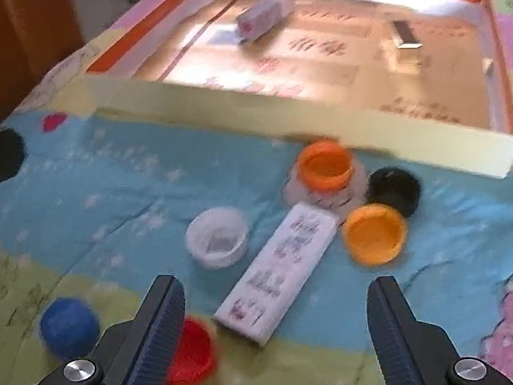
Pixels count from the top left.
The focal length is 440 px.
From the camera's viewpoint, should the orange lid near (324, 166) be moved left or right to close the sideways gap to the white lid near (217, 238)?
left

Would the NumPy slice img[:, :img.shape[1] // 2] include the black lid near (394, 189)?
no

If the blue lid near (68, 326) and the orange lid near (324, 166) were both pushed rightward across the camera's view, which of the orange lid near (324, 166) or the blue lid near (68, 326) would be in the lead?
the orange lid

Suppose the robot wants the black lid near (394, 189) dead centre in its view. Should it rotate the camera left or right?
right

